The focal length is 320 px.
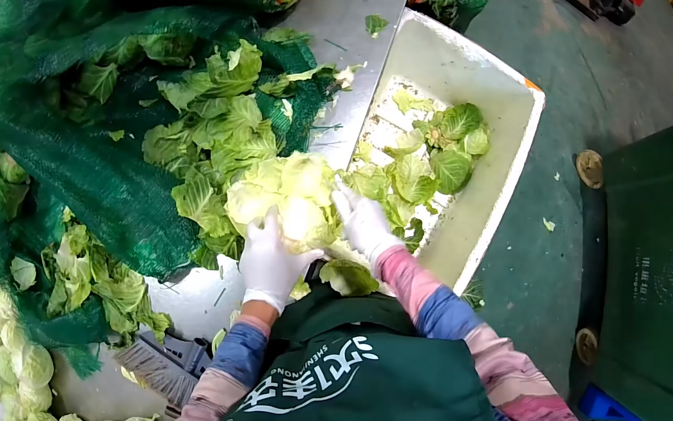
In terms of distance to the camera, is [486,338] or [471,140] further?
[471,140]

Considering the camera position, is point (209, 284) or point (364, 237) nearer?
point (364, 237)

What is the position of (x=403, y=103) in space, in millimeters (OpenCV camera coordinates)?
(229, -359, 1027)

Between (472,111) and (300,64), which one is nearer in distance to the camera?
(300,64)

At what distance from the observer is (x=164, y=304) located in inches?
22.10

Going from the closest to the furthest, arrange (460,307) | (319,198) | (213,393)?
1. (213,393)
2. (460,307)
3. (319,198)

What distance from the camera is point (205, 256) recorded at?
0.554m

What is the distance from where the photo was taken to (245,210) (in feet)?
1.738

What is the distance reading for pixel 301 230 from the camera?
0.476 meters

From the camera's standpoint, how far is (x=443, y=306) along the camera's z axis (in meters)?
0.366

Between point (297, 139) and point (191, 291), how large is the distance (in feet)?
1.156

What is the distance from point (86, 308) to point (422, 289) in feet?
2.101

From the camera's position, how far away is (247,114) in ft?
1.776

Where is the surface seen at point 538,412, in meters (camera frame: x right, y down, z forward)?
(0.187, 0.169, 0.199)

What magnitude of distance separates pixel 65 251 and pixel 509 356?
0.831 m

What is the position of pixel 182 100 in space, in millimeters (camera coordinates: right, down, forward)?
(-272, -205, 511)

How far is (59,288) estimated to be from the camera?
1.725ft

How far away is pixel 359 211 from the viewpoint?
475mm

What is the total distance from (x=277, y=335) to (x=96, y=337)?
1.423 ft

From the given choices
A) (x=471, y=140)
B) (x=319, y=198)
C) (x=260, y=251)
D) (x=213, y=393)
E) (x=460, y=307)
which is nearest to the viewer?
(x=213, y=393)

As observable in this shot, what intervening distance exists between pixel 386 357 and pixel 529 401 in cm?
15.2

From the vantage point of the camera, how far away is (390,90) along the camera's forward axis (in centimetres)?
103.5

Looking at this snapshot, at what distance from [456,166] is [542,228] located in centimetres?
78.0
